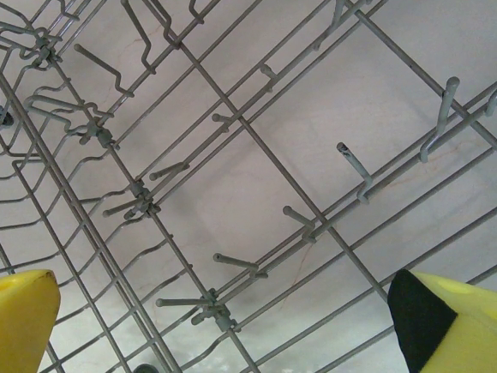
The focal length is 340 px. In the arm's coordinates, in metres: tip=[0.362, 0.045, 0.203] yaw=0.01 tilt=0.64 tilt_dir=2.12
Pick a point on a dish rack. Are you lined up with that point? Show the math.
Dish rack: at (12, 137)
Spot straight below the gripper: (301, 231)
Offset right in the image ≈ -0.322 m
Offset up in the image ≈ 0.085 m
Image right, in the arm's axes = (cos(yaw), sin(yaw)) = (cos(0.01), sin(0.01)) = (1.000, 0.010)
Image up, in the arm's axes = (-sin(yaw), cos(yaw)) = (-0.010, 1.000)
Move = offset right · image right + offset up · image up = -0.322 · (1.000, 0.010) + 0.085 · (-0.010, 1.000) = (-0.323, 0.082) m
Target = tip + move = (0.362, 0.045) + (-0.323, 0.082) = (0.039, 0.127) m
Length of the move = √((-0.323)² + 0.082²) = 0.333 m
Lined up (within 0.02 m)? 0.333 ≥ 0.02, so no
